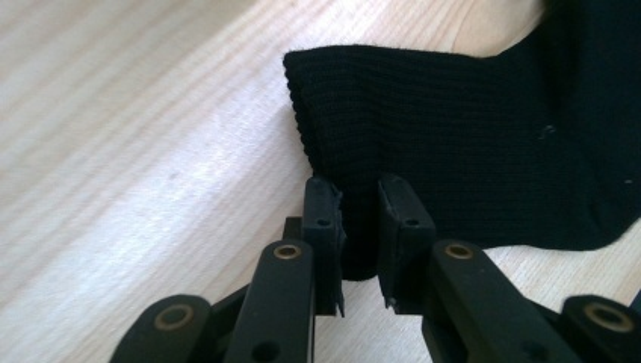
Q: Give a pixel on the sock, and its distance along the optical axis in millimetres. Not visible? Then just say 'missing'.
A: (469, 129), 114 mm
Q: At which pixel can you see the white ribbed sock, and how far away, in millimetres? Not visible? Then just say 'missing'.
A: missing
